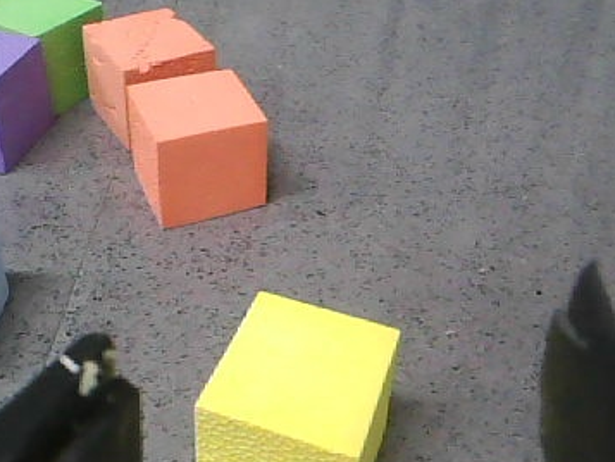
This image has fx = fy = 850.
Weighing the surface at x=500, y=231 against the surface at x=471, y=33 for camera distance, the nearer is the surface at x=500, y=231.
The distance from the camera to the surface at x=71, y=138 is 52.9 centimetres.
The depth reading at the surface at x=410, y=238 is 47.0 centimetres.
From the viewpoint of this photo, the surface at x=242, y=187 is 47.0 centimetres away.
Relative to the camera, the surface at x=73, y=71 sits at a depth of 54.5 centimetres.
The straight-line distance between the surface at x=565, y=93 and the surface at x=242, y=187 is 26.7 centimetres.
